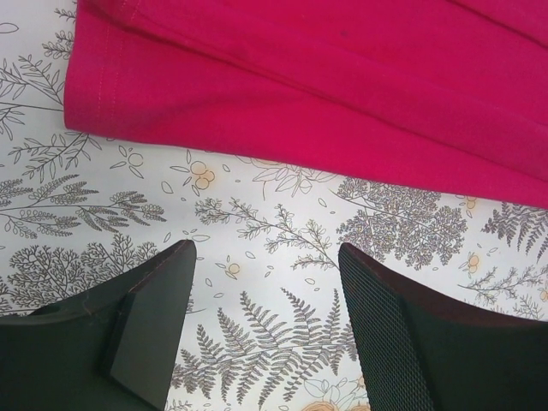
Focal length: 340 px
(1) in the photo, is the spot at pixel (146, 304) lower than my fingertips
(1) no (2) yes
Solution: 2
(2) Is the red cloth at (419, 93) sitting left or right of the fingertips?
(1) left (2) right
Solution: 2
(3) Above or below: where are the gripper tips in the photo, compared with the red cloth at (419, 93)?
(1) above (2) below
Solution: 2
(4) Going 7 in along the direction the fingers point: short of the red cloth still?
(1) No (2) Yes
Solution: 1
